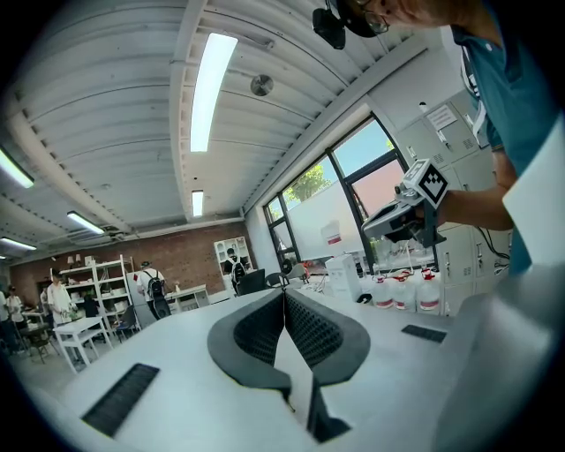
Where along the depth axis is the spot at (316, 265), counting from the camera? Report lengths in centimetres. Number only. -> 350.2
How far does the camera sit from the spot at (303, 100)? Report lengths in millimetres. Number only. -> 1639
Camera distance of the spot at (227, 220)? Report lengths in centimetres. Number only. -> 490.2
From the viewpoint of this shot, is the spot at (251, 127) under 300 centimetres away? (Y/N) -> Y
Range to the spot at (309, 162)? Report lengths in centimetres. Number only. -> 291.2
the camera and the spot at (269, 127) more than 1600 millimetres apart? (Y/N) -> Y
